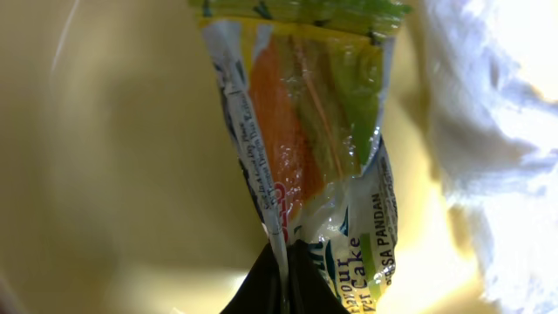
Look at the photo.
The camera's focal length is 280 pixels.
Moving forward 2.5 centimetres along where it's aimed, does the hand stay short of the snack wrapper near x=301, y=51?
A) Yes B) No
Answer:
B) No
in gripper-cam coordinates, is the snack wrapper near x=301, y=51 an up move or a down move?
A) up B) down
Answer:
A) up
